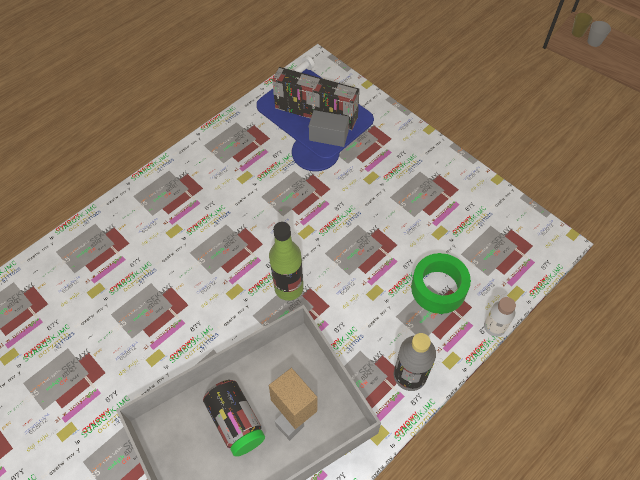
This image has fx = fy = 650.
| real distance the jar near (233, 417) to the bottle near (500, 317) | 0.52 metres |
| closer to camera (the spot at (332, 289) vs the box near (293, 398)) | The box near (293, 398) |
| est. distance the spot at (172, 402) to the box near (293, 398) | 0.26 metres |
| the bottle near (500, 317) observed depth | 1.20 metres |
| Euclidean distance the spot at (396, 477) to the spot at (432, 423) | 0.20 metres |
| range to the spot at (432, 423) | 2.00 metres |
